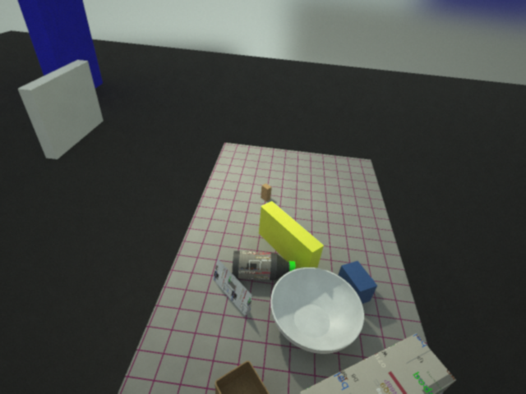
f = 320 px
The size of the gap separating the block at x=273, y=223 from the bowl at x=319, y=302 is 0.5 inches.
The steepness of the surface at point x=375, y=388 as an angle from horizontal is 0°.
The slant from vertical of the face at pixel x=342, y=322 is 56°.
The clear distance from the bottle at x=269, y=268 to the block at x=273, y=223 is 0.4 inches.
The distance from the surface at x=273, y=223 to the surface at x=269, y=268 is 5.0 inches.
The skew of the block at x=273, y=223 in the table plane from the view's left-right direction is 52°.
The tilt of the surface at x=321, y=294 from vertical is 55°.
